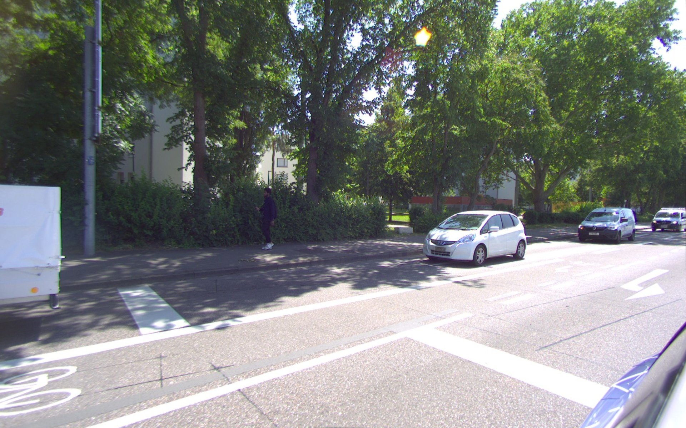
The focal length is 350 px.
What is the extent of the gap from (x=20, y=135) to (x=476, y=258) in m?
11.8

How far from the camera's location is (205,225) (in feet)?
36.7

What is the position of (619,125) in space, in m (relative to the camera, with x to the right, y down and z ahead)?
(22.64, -6.60, 28.54)

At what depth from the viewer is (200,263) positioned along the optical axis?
27.4ft

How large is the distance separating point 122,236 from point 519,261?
11.7m

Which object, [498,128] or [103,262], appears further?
[498,128]

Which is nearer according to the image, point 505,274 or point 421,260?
point 505,274

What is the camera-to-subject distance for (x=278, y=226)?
41.6ft

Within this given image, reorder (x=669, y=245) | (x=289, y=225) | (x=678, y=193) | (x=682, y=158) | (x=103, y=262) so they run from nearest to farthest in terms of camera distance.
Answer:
(x=103, y=262)
(x=289, y=225)
(x=669, y=245)
(x=682, y=158)
(x=678, y=193)

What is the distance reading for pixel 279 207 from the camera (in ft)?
44.6

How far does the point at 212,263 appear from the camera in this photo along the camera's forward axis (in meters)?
8.41

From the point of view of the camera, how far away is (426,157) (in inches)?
769

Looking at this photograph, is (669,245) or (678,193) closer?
(669,245)

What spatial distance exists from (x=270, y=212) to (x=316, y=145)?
15.8 feet

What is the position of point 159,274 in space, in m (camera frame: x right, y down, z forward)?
(-3.62, 1.26, 7.18)

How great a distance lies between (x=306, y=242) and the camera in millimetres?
12664

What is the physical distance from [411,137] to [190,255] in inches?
572

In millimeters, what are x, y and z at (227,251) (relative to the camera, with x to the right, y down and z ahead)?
(-3127, 1144, 9973)

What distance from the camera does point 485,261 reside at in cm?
984

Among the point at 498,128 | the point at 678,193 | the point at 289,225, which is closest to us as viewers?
the point at 289,225

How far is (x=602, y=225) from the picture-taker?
1768 cm

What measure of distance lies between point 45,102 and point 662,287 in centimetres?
1468

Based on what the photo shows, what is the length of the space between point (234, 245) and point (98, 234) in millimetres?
3655
